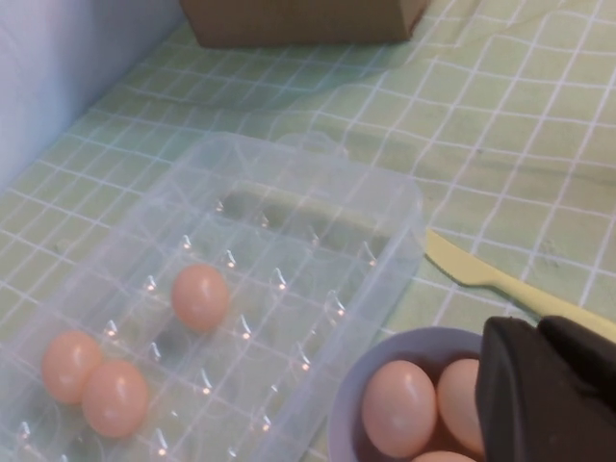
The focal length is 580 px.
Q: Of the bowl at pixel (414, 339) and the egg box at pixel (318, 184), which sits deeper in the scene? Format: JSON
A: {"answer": "egg box"}
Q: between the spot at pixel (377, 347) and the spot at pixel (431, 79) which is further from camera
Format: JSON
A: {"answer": "spot at pixel (431, 79)"}
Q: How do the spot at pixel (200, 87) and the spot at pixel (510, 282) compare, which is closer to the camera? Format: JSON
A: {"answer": "spot at pixel (510, 282)"}
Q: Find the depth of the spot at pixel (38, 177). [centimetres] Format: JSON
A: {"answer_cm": 68.1}
